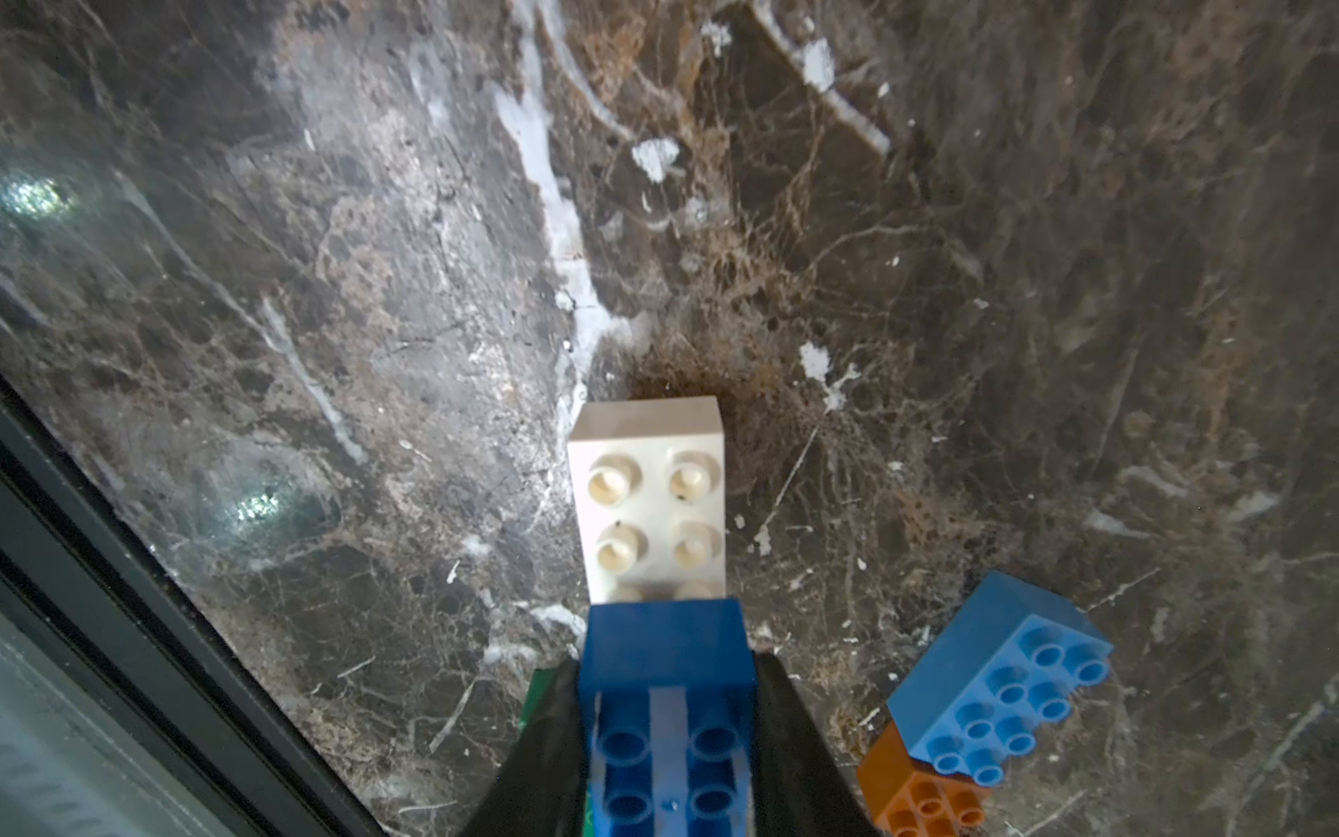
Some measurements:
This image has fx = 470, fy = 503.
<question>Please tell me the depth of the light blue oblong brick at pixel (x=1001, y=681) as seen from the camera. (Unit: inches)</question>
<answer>5.6 in</answer>
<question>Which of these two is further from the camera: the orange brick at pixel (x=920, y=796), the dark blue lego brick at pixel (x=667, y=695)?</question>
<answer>the orange brick</answer>
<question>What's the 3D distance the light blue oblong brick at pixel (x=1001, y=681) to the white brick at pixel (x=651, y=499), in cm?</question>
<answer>12.9 cm</answer>
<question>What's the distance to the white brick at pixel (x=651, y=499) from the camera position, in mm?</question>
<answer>98 mm</answer>
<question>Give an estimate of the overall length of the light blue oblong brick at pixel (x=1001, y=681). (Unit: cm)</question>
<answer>6.7 cm</answer>
